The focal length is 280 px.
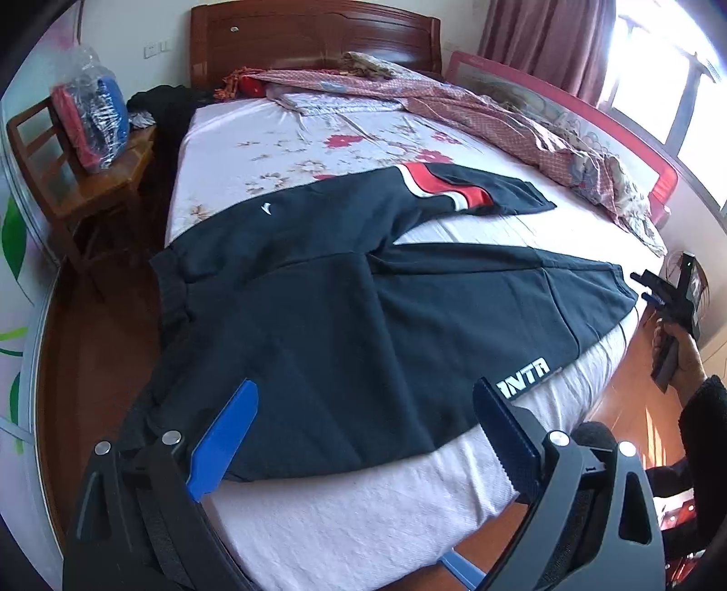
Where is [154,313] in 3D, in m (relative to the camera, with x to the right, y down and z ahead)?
(-0.732, 0.025, 0.783)

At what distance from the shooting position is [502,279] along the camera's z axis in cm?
34.7

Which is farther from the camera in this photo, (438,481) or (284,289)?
(284,289)

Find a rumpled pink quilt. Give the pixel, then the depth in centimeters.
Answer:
[500, 118], 78.0 centimeters

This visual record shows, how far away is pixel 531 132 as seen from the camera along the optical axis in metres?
0.70

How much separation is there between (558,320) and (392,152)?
50.7 centimetres

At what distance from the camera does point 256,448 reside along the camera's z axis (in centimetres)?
17.8

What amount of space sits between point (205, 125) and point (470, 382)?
3.182ft

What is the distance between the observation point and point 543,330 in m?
0.30

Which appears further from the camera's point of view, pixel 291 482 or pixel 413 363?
pixel 413 363

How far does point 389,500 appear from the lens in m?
0.19

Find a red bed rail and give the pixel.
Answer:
(636, 150)

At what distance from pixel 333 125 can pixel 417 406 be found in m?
0.77

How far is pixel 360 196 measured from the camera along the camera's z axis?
0.34 meters

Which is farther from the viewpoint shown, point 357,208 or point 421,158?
point 421,158

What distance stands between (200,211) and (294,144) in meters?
0.31

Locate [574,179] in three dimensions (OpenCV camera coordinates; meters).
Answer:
(0.686, -0.411, 0.648)

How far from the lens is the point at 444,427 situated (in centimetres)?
22.5

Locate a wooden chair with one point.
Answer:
(91, 181)

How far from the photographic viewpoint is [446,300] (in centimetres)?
30.7
